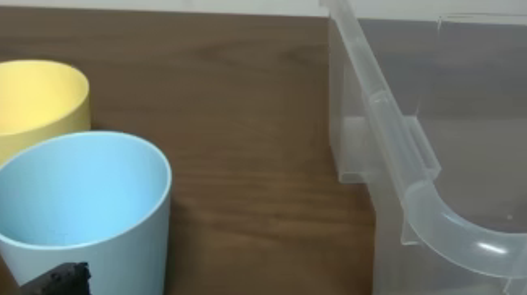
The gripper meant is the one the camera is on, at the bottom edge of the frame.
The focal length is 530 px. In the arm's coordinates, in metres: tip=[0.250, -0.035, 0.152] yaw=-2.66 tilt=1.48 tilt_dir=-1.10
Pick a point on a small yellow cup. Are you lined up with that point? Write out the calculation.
Small yellow cup: at (15, 102)
Going straight down, the gripper lands: below the picture
Gap right in the picture ≈ -0.180 m
Gap up in the picture ≈ 0.204 m
Picture right, in the arm's axes = (cos(yaw), sin(yaw)) = (cos(-2.66), sin(-2.66)) = (-0.886, -0.463)
Picture up, in the arm's axes = (-sin(yaw), cos(yaw)) = (0.463, -0.886)
Move = gap right × picture right + gap up × picture up = -0.180 × (-0.886, -0.463) + 0.204 × (0.463, -0.886) = (0.254, -0.097) m
Target = tip + move = (0.250, -0.035) + (0.254, -0.097) = (0.504, -0.132) m
Distance to move = √(0.254² + (-0.097)²) = 0.272 m
Lined up (within 0.02 m)? 0.272 ≥ 0.02, so no
